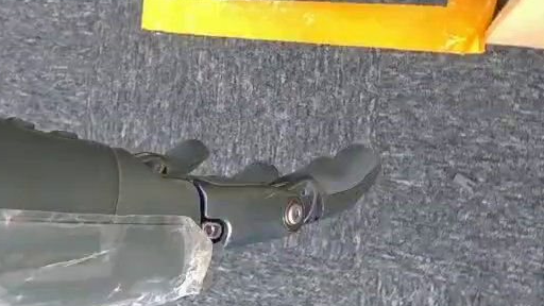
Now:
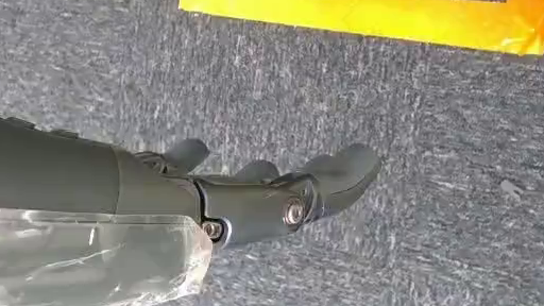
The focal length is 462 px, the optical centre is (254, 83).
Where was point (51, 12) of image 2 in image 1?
[16, 39]
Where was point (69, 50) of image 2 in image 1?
[35, 75]
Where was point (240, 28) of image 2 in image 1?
[201, 44]
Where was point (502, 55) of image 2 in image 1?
[446, 56]
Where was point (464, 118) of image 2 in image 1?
[417, 117]
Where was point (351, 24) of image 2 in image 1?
[305, 35]
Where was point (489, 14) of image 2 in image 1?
[432, 18]
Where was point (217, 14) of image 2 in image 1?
[178, 32]
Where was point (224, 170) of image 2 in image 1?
hidden
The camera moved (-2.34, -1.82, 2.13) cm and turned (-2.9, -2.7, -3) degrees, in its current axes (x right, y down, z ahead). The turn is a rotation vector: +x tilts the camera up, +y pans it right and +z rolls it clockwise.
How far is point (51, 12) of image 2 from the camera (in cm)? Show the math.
Match in image 1: (16, 39)
Lens distortion: small
Without the rotation = (16, 39) rotated by (2.9, 2.7, 3) degrees = (45, 5)
Disparity in y = 5 − 12 = -7 px, too small to triangulate
Depth by eye ≈ 86.0 cm
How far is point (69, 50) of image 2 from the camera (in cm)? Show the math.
Match in image 1: (35, 75)
Lens distortion: small
Without the rotation = (35, 75) rotated by (2.9, 2.7, 3) degrees = (62, 41)
Disparity in y = 41 − 50 = -9 px, too small to triangulate
Depth by eye ≈ 84.4 cm
